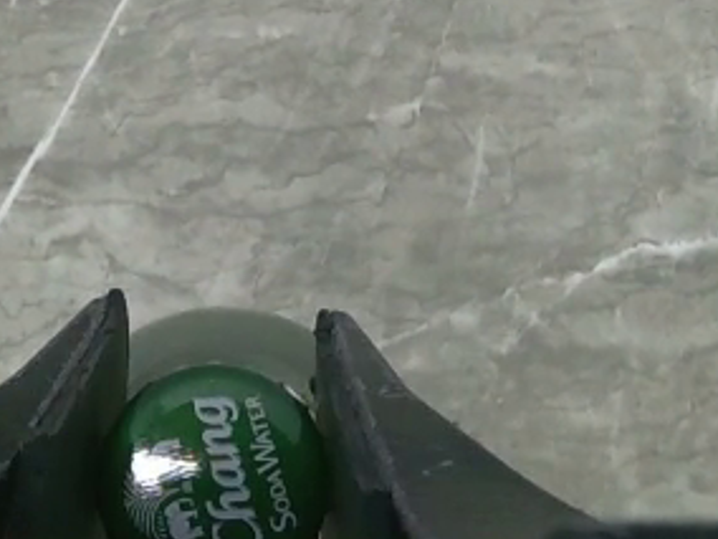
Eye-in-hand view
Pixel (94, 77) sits 30 cm from the camera.
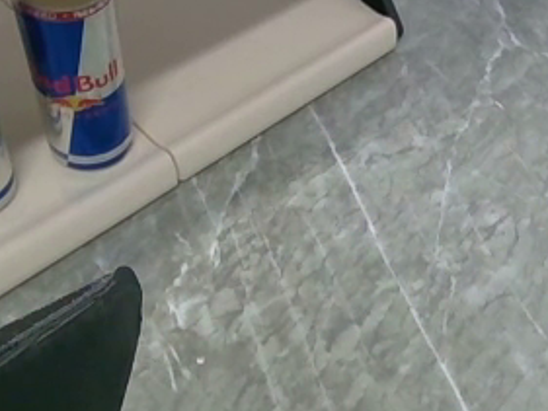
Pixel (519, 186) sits 57 cm from the camera.
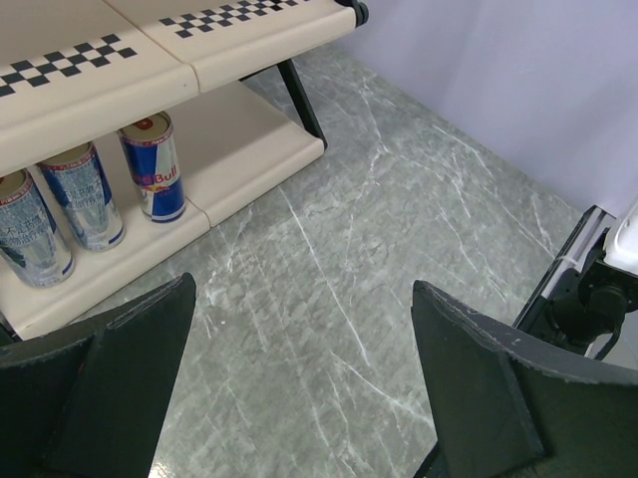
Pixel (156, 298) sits 12 cm from the camera.
